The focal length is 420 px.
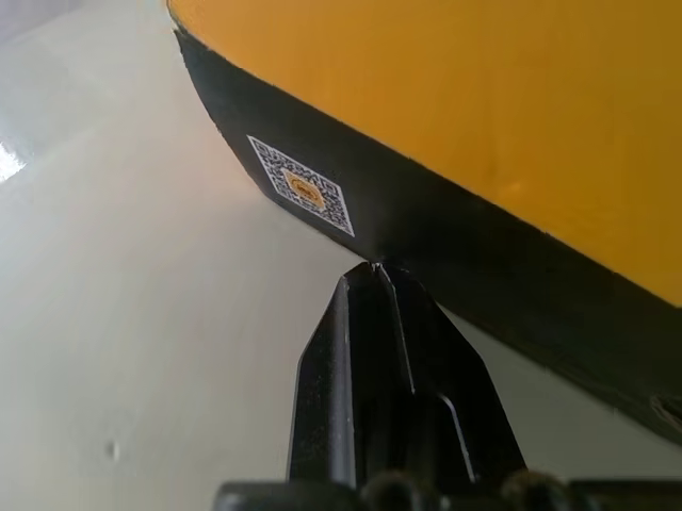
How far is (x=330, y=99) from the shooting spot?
63 millimetres

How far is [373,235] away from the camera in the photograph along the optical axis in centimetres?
9.0

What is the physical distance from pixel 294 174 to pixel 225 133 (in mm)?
19

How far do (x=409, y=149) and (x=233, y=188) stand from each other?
66 millimetres

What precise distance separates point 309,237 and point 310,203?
0.64 inches

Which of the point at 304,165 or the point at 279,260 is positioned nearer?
the point at 304,165

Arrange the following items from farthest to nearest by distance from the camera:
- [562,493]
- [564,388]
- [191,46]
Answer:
[564,388], [191,46], [562,493]

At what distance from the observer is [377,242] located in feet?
0.30

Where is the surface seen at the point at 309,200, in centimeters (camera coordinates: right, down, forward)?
(-0.7, -1.3, 9.5)

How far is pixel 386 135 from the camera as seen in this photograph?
6.2 centimetres

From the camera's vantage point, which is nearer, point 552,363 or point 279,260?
point 552,363

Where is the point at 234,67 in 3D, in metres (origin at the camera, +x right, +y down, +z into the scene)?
(-0.017, -0.030, 0.067)

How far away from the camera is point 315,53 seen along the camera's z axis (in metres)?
0.06

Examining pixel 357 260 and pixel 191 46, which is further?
pixel 357 260

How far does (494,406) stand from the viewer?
6.3cm

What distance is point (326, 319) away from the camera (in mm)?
75

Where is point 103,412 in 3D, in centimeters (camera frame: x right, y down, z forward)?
(-5.4, 3.6, 9.5)

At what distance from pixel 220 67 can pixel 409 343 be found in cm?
5.4

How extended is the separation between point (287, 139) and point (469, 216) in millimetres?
35

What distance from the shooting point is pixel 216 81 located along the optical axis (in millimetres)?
73

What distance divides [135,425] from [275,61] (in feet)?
0.27

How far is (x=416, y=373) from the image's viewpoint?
6.1cm

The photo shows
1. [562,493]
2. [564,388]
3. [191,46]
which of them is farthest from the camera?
[564,388]
